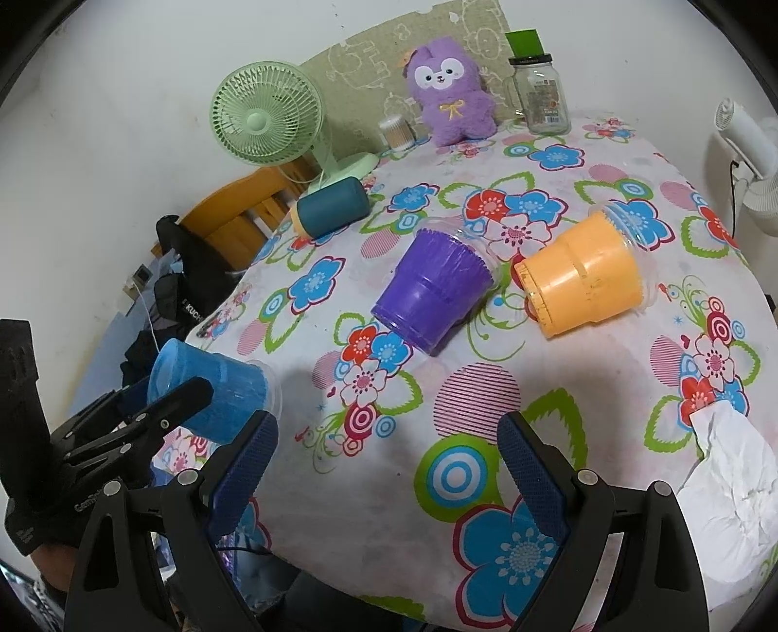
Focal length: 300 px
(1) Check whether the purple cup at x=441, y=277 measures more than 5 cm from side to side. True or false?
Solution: true
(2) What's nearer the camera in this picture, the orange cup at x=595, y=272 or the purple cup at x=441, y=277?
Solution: the orange cup
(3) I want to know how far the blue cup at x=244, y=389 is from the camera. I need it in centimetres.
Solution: 17.8 cm
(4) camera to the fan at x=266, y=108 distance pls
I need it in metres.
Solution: 0.362 m
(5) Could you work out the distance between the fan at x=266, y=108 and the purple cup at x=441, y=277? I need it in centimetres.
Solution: 44.5 cm
